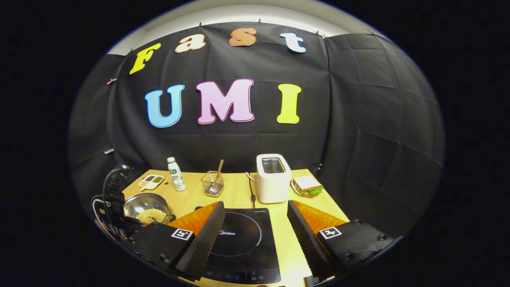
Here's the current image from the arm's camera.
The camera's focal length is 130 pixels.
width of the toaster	4.8 in
